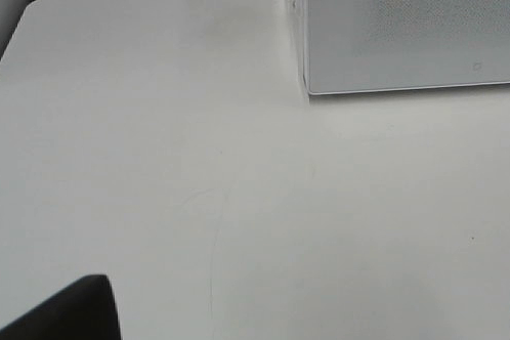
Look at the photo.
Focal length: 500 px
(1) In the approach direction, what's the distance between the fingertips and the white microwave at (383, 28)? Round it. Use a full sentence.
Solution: Ignoring sideways offset, the white microwave at (383, 28) is ahead of the fingertips along the tool axis by 39 centimetres.
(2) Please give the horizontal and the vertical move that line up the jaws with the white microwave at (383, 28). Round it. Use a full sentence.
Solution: To face the white microwave at (383, 28) head-on, the hand should translate 7 centimetres right and 5 centimetres up.
